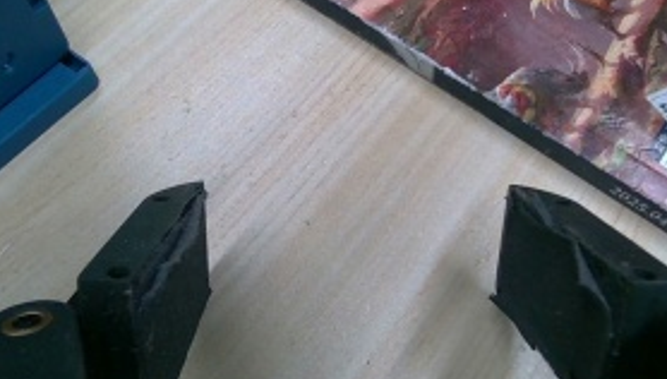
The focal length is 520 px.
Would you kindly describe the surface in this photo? It is a light surface with a wood-grain pattern.
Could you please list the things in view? In view are two black gripper fingers, a blue object at the upper left, and a flat item with a colourful painted picture and a black edge at the upper right.
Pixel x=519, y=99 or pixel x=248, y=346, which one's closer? Pixel x=248, y=346
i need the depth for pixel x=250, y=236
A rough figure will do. 11 centimeters
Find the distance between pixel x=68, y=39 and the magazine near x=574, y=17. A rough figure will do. 13 centimeters
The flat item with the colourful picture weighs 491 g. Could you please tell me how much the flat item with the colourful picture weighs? 491 g
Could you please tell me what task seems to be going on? Unclear; the open gripper holds nothing.
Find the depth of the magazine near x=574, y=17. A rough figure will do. 14 centimeters
